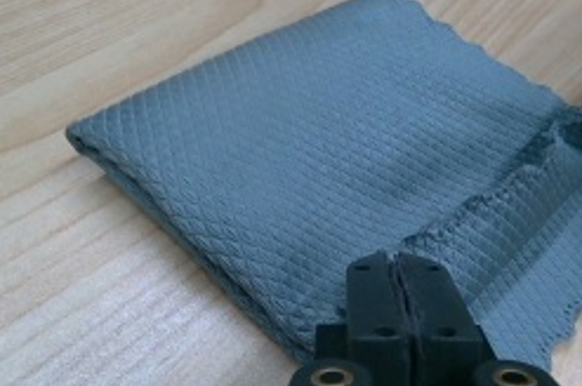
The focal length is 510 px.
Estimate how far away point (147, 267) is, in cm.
11.9
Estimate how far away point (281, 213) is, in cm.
10.8
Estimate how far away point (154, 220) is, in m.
0.117
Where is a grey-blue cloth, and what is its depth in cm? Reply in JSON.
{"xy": [349, 142], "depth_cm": 12.7}
